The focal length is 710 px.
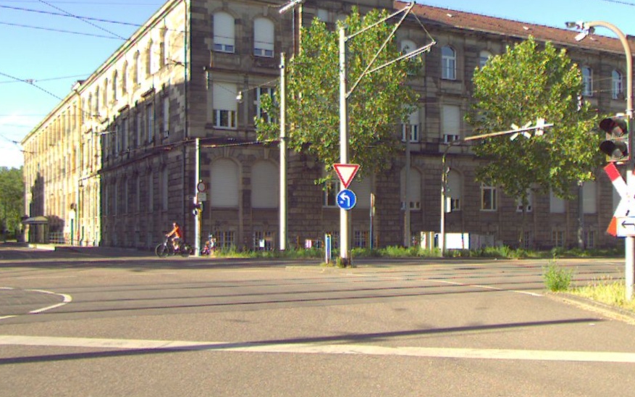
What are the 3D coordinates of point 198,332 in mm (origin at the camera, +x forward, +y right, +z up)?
(8567, -1452, -1564)

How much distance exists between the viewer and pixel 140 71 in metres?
51.0

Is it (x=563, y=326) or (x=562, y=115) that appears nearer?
(x=563, y=326)

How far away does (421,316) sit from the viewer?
1031 centimetres

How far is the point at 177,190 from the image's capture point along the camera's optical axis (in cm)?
4305

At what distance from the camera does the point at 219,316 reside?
987 cm

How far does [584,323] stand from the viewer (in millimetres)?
10020

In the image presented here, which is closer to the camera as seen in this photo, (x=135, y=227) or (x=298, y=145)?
(x=298, y=145)

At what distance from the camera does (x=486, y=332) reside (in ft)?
29.5

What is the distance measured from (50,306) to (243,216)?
3294 cm

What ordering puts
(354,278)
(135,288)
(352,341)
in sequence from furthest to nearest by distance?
(354,278)
(135,288)
(352,341)

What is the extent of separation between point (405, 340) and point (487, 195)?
46.6 meters

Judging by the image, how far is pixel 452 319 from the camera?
9.91m

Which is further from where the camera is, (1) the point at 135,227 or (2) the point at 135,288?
(1) the point at 135,227

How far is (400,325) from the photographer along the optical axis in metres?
9.43

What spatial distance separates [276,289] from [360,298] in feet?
6.47

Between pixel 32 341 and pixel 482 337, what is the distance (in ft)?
17.3

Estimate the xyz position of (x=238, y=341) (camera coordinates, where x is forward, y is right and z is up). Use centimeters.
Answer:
(813, -91, -158)

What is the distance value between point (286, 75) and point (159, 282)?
2463 cm

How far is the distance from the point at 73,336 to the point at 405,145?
34083 mm

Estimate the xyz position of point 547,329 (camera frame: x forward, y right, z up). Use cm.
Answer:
(953, 303, -166)

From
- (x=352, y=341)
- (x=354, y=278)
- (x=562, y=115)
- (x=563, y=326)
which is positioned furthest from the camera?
(x=562, y=115)

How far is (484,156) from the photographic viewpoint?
52.9 m
